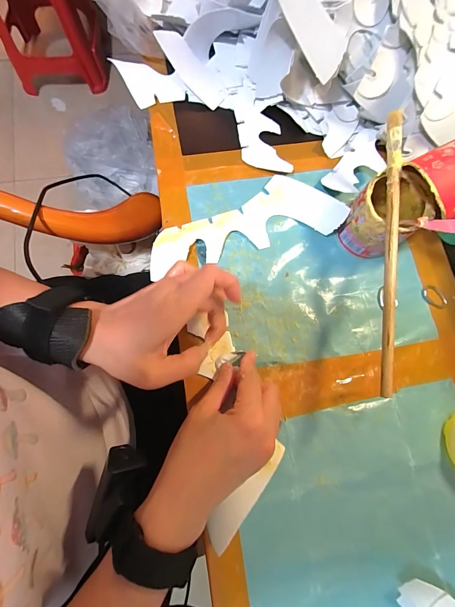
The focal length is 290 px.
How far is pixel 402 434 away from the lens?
28.6 cm

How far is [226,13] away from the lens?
0.325m

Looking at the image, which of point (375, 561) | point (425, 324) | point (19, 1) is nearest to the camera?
point (375, 561)

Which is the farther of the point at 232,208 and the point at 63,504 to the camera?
the point at 232,208

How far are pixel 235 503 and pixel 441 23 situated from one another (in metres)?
0.462

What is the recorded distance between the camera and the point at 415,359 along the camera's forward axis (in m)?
0.305

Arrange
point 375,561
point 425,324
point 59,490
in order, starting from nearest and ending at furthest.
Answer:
point 59,490, point 375,561, point 425,324

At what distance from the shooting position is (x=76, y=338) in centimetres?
23.7

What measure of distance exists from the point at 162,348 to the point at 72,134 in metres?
1.072

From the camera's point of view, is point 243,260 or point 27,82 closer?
point 243,260

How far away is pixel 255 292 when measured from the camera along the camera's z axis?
0.312 meters

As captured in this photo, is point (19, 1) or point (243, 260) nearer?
point (243, 260)

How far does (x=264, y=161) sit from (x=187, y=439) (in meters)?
0.312

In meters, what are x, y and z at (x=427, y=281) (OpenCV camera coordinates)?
(0.224, -0.024, 0.325)

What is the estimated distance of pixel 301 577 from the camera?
259 millimetres

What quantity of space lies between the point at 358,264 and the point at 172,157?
25.1 centimetres

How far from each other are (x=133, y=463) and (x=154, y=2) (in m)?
0.507

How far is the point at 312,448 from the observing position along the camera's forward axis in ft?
0.929

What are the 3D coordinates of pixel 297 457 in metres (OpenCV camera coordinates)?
(0.068, 0.150, 0.282)

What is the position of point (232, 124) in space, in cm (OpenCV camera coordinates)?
(0.6, -22.3, 36.2)

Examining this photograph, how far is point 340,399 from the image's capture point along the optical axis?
0.292m

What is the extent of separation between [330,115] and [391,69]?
0.073 metres

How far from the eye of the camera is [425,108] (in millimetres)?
281
